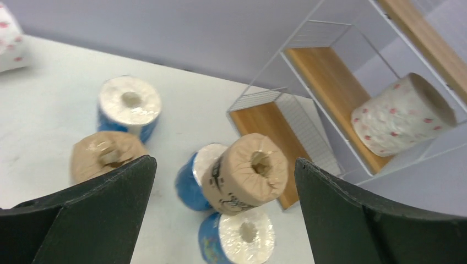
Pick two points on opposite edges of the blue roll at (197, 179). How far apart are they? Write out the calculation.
Actual size ≈ 13.0 cm
Endpoints: (190, 208), (206, 145)
Size in the image = √((206 − 190)² + (208 − 145)²) = 65 px
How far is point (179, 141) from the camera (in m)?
0.552
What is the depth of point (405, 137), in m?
0.387
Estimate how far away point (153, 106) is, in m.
0.444
